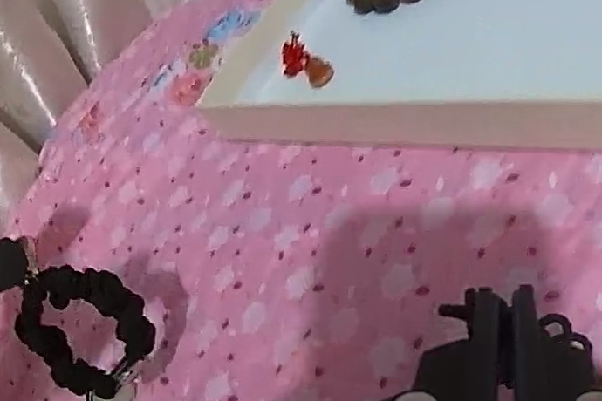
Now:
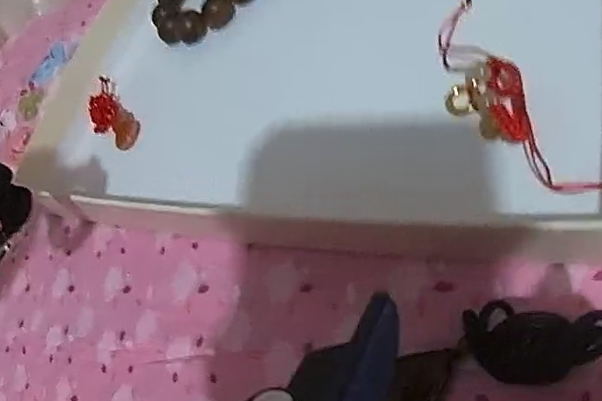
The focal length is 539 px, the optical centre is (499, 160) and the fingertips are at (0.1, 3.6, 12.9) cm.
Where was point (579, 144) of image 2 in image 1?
out of view
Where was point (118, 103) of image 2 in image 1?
[308, 53]
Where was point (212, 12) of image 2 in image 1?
out of view
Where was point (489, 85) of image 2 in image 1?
out of view
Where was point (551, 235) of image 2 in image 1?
out of view
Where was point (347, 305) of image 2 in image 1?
[549, 188]
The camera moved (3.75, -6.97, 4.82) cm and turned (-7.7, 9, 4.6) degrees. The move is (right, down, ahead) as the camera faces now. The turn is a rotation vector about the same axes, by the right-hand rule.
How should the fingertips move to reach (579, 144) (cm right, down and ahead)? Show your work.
Match in image 1: out of view, so can't triangulate
Depth ≈ 18.9 cm
Right of the camera = (x - centre x) * depth / focal length = (579 - 499) * 18.9 / 539 = 2.8 cm
Down from the camera = (y - centre y) * depth / focal length = (144 - 160) * 18.9 / 539 = -0.6 cm
From the fingertips = (right, down, depth) - fingertips = (2.8, -0.6, 18.9) - (0.1, 3.6, 12.9) = (2.7, -4.2, 6.0) cm
Is that point where the fingertips would close? no
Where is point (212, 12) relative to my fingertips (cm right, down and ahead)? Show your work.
Match in image 1: out of view, so can't triangulate
Depth ≈ 26.2 cm
Right of the camera ≈ -16.1 cm
Down from the camera ≈ -8.3 cm
From the fingertips = (right, down, depth) - fingertips = (-16.1, -8.3, 26.2) - (0.1, 3.6, 12.9) = (-16.2, -11.9, 13.3) cm
Is that point where the fingertips would close? no
